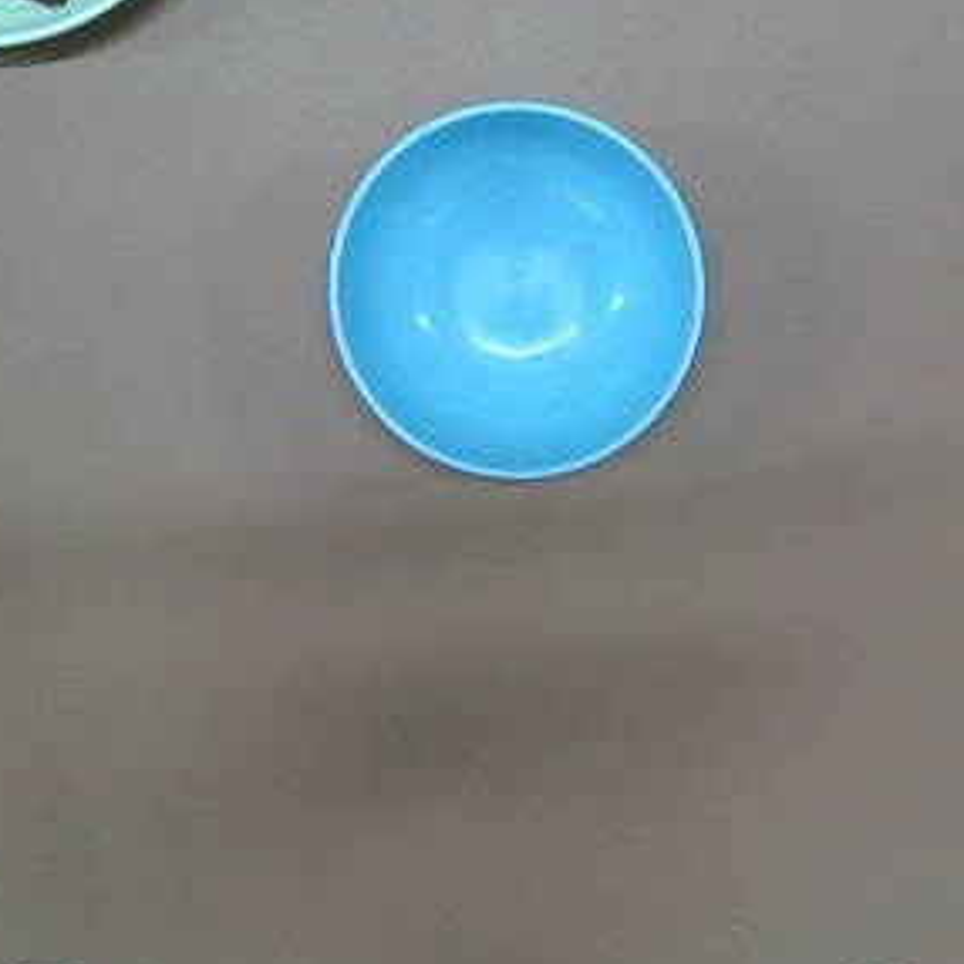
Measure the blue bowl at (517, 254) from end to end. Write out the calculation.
Actual size ~ 13.4 cm
Edges: (517, 106), (517, 476)
Size in the image = 476 - 106 = 370 px
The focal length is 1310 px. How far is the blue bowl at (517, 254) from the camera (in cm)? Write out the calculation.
Depth = focal length * actual size / size in the image = 1310 * 13.4 / 370 = 47.4 cm
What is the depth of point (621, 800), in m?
0.574
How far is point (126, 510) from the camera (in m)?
0.535
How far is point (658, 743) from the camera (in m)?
0.568
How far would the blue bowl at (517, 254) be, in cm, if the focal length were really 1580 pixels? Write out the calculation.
Depth = focal length * actual size / size in the image = 1580 * 13.4 / 370 = 57.2 cm
